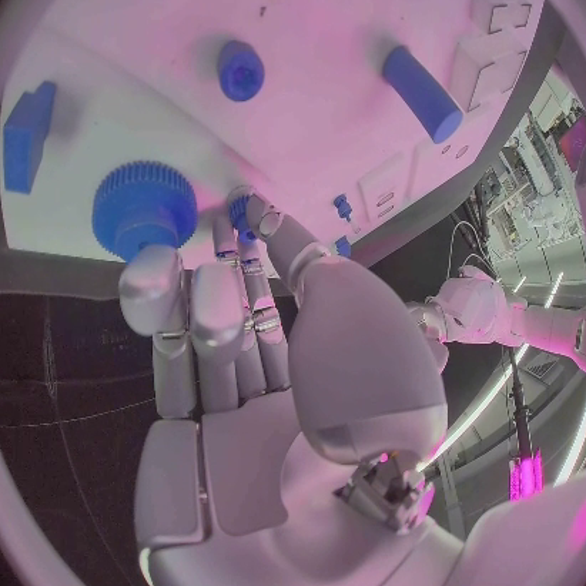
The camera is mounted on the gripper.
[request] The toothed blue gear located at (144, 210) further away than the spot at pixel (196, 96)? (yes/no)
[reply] yes
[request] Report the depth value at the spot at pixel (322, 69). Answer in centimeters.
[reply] It's 5.5 cm away.
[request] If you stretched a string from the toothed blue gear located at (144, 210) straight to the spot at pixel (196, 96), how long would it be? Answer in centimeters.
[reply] About 4.9 cm.
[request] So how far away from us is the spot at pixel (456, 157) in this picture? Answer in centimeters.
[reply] 17.2 cm.
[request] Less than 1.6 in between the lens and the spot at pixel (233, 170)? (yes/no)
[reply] no
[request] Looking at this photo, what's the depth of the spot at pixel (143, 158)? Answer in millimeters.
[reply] I'd say 66 mm.
